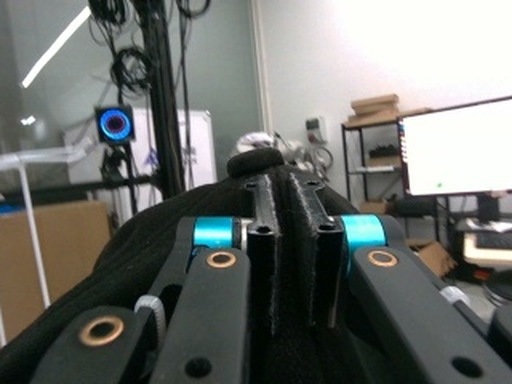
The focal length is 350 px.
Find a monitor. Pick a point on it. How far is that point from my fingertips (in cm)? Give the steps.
Where the fingertips would meet: pixel (270, 212), depth ≈ 11.2 cm
Monitor: pixel (498, 146), depth ≈ 131.6 cm
Ahead = object depth − fingertip depth = 131.6 − 11.2 = 120.4 cm
Right of the fingertips ≈ 96.5 cm
Down from the fingertips ≈ -17.9 cm
Straight-line distance = √(ahead² + right² + down²) = √(120.4² + 96.5² + (-17.9)²) = 155.3 cm
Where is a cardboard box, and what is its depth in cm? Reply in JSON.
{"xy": [428, 248], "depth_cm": 235.6}
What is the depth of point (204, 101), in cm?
329.8
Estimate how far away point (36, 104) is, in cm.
248.5
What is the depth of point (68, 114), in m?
2.62
